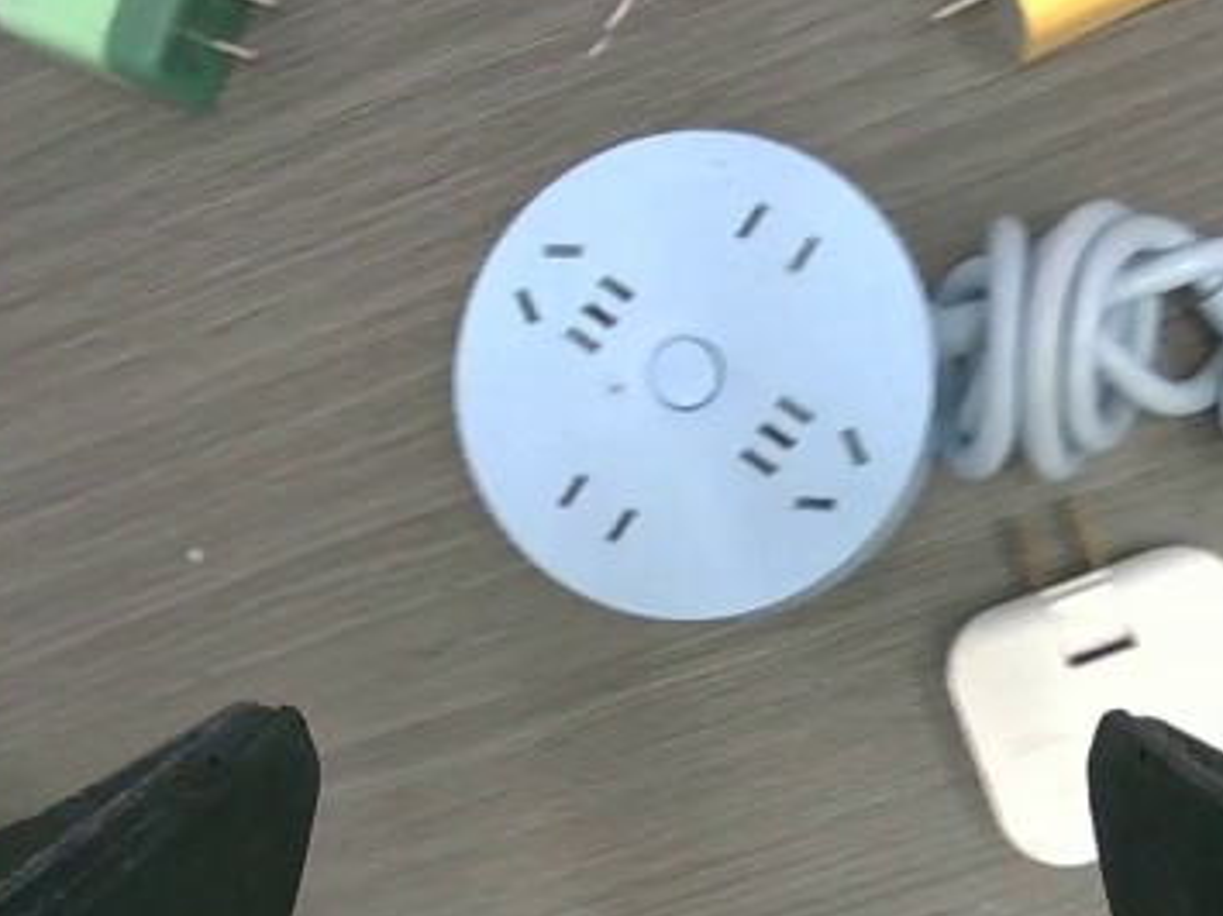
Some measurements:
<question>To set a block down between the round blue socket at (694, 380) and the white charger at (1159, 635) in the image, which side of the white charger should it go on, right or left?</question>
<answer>left</answer>
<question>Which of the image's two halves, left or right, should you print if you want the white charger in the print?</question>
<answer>right</answer>
